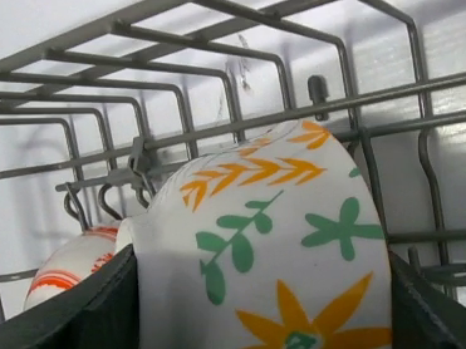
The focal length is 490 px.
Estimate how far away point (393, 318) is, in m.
0.115
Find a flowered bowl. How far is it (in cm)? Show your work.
Position in the image: (260, 251)
Edges: (140, 326), (389, 289)
Size in the image = √((389 - 140)² + (326 - 289)²) = 252 px
Physical size ≈ 6.0 cm
Depth = focal length × physical size / size in the image = 490 × 6.0 / 252 = 11.7 cm
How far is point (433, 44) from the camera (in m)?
0.184
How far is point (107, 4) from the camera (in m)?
0.259
